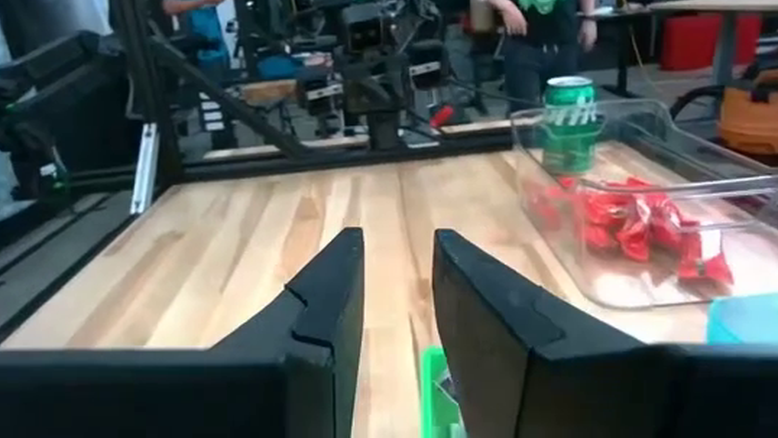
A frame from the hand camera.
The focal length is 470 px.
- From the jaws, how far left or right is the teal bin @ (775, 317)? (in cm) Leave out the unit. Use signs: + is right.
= 21.6
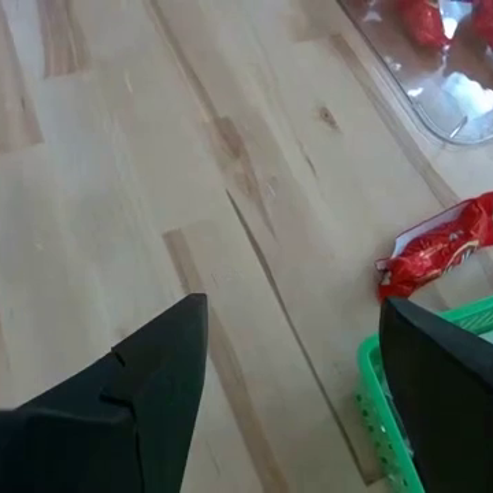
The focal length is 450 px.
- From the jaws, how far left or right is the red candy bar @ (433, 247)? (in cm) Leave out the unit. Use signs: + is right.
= 8.1
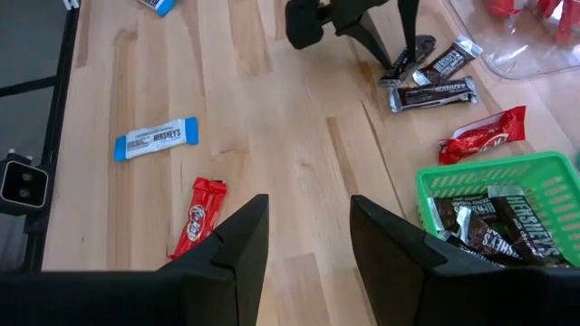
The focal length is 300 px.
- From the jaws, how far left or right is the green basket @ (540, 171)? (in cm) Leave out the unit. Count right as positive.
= 19.0
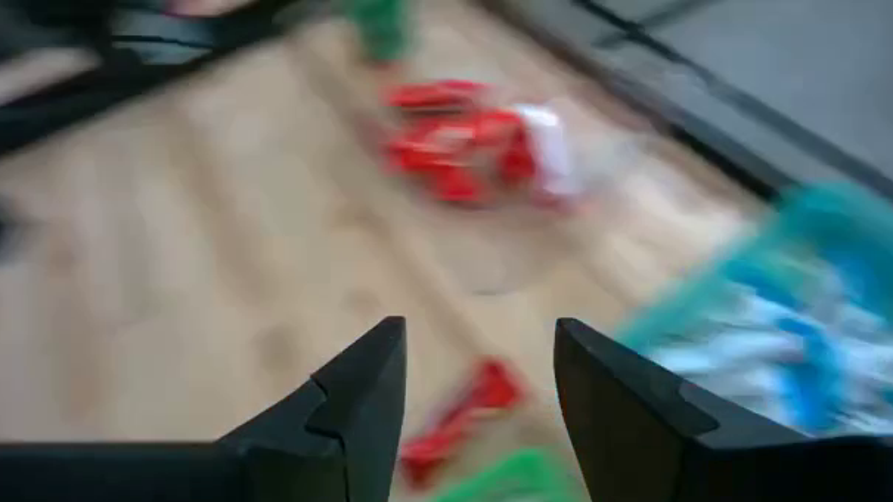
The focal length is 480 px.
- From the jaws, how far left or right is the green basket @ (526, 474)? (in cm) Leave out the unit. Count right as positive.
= 2.5
